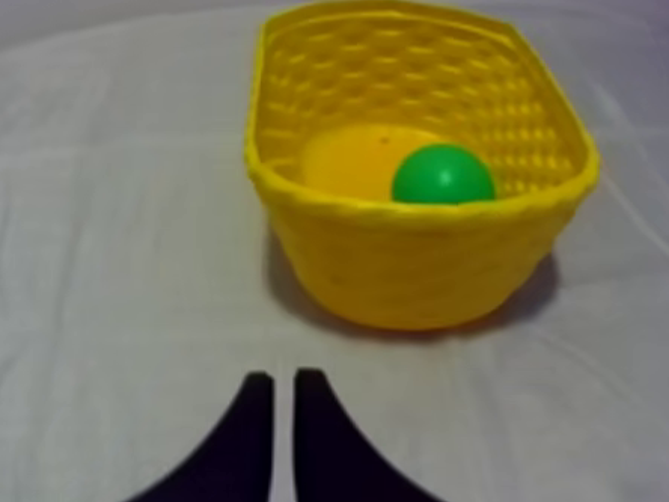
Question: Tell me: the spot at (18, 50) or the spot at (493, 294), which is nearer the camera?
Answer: spot at (493, 294)

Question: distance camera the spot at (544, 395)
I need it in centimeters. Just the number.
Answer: 29.5

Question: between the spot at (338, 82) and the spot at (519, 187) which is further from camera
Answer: spot at (338, 82)

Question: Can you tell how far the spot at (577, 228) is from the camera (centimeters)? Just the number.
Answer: 38.3

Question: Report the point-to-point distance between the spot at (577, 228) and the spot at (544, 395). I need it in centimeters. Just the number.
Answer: 13.9

